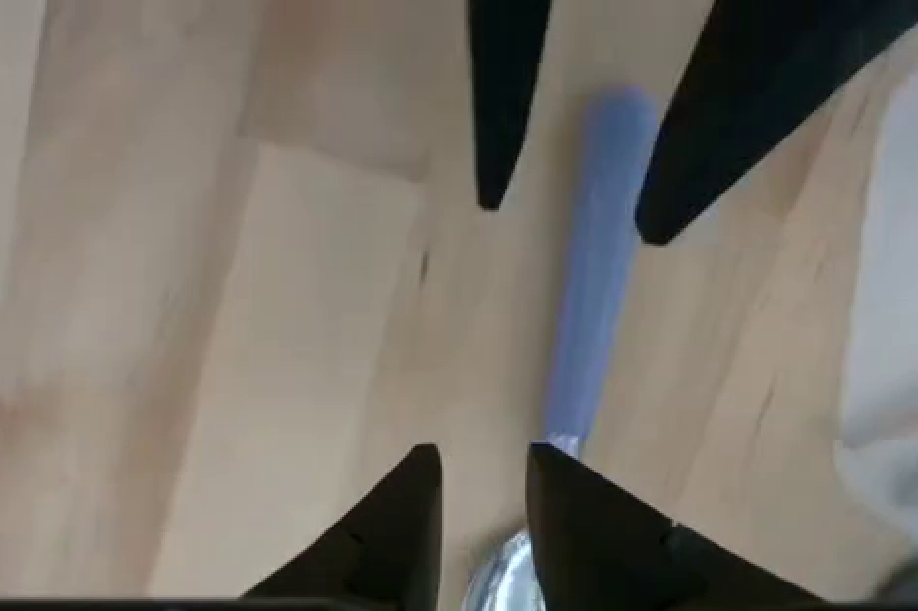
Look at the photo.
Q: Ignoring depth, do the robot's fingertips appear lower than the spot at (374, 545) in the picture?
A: no
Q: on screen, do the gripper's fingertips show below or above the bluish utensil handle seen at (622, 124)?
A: below
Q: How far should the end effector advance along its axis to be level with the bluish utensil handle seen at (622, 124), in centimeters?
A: about 7 cm
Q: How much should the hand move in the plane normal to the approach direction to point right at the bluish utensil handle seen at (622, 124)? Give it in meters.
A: 0.04 m to the right; 0.05 m up
